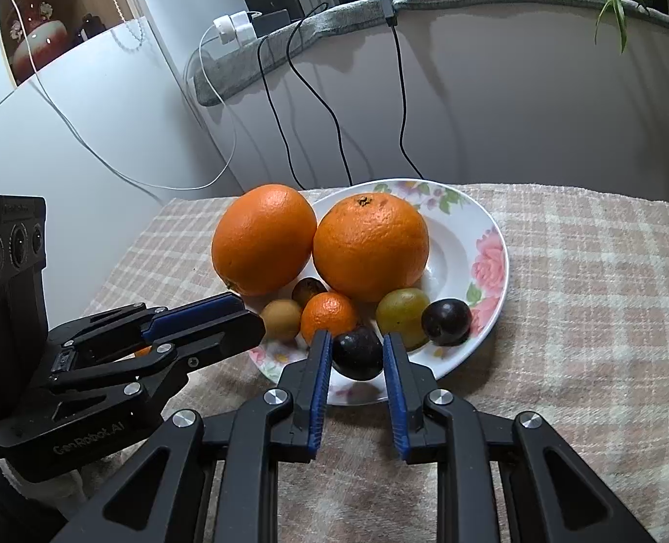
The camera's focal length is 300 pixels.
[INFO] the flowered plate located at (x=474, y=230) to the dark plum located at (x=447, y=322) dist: 8.0 cm
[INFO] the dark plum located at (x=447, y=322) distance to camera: 13.1 cm
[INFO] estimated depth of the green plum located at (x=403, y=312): 15.1 cm
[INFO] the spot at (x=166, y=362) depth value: 10.0 cm
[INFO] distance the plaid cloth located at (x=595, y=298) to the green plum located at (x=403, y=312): 13.3 cm
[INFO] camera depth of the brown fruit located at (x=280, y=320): 17.4 cm
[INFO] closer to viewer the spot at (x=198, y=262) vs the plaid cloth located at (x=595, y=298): the plaid cloth located at (x=595, y=298)
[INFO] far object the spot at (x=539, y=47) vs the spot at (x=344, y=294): the spot at (x=539, y=47)
